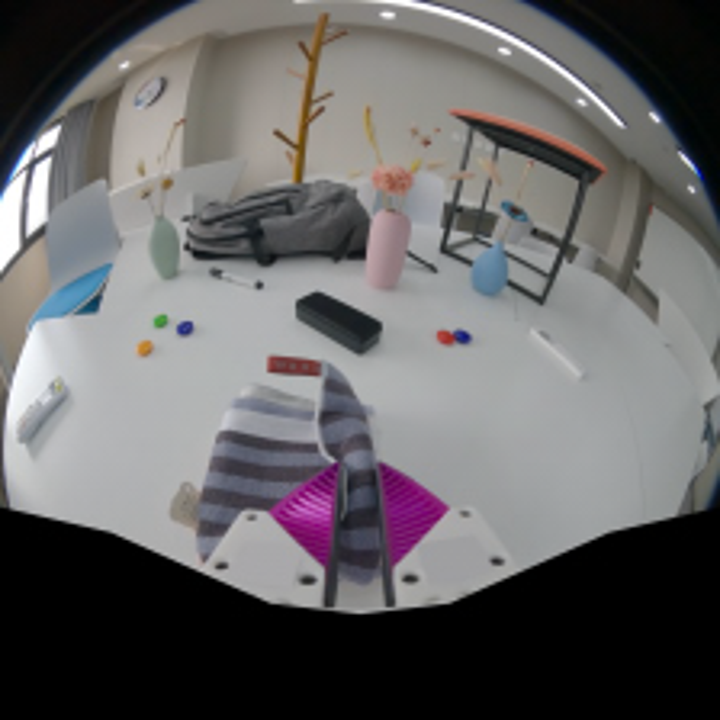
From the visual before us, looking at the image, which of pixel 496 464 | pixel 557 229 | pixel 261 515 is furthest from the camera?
pixel 557 229

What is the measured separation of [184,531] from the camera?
0.576 feet

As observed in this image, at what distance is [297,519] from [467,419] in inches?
10.73

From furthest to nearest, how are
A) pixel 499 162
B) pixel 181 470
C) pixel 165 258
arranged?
1. pixel 499 162
2. pixel 165 258
3. pixel 181 470

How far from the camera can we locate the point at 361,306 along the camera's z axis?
1.582ft

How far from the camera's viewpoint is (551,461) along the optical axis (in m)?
0.28

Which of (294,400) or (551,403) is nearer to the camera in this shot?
(294,400)

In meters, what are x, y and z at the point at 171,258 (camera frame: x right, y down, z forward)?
(-0.403, -0.214, 0.472)

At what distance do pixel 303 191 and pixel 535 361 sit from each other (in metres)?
0.61

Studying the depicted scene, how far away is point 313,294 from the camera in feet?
1.40

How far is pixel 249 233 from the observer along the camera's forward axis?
0.52m

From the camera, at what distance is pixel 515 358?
43.1 centimetres

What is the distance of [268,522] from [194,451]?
0.20 metres

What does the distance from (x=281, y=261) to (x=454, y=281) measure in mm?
410

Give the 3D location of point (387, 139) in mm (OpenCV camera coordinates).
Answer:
(235, -1920, 1895)

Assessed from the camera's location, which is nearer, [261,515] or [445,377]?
[261,515]

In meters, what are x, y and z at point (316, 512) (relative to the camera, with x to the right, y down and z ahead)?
(-0.018, 0.064, 0.105)

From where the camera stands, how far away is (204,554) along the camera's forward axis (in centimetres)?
14.7

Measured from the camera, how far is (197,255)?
1.857 ft

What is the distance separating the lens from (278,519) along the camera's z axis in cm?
9.6

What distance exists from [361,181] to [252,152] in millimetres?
1057

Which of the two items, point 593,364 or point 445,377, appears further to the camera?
point 593,364

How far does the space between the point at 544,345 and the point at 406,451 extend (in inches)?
14.99
